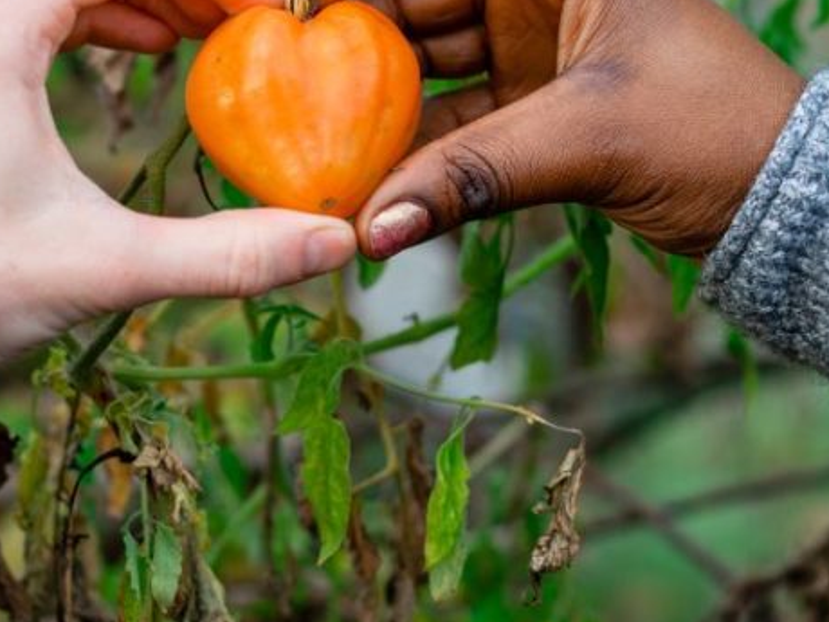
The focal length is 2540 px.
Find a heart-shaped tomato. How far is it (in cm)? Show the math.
Pixel: (305, 105)
Endpoints: (188, 105), (419, 103)
Size in pixels = sqrt((419 - 188)^2 + (105 - 103)^2) = 231 px
Real size ≈ 6.2 cm
Distance from the camera = focal length * real size / size in pixels = 2540 * 6.2 / 231 = 68.2 cm
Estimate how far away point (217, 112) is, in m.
0.687
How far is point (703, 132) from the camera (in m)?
0.735
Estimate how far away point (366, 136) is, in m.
0.683
